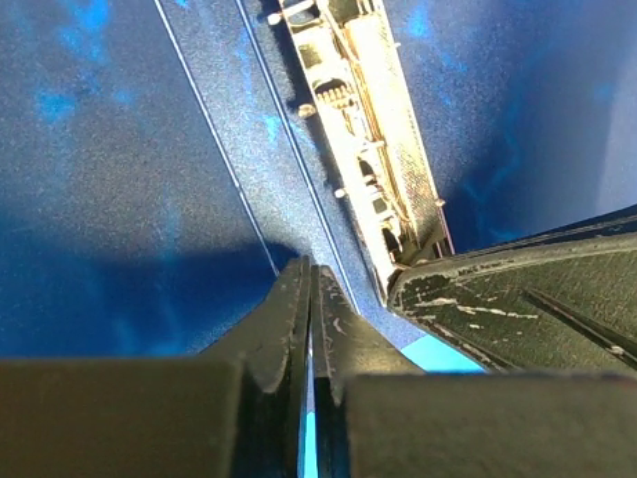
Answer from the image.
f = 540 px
Of the two, the spot at (456, 260) and the spot at (225, 101), the one nearest the camera is the spot at (225, 101).
Of the two, the spot at (80, 25) and the spot at (267, 220), the one nearest the camera is the spot at (80, 25).
Of the two, the spot at (261, 76) and the spot at (607, 141), the one nearest the camera is the spot at (261, 76).
